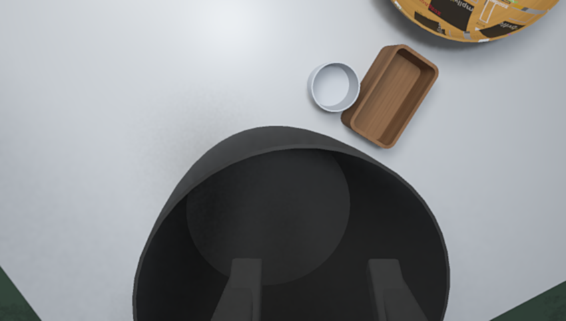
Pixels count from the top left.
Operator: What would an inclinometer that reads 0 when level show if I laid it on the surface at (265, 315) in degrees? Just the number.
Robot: 82
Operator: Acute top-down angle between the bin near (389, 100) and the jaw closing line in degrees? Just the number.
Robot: 59
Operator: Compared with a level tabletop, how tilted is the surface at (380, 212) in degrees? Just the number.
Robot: 83
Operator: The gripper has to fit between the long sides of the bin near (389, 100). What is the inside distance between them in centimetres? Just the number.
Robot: 4
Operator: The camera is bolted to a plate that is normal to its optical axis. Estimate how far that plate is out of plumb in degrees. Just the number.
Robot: 75
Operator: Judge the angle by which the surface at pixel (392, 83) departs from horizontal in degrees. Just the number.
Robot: 0
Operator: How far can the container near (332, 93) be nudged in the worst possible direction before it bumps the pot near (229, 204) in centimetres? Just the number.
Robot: 2
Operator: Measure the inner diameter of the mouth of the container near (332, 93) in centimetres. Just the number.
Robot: 4
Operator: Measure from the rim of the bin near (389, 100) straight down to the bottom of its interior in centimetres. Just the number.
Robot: 3
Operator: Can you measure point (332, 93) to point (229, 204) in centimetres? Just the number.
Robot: 14
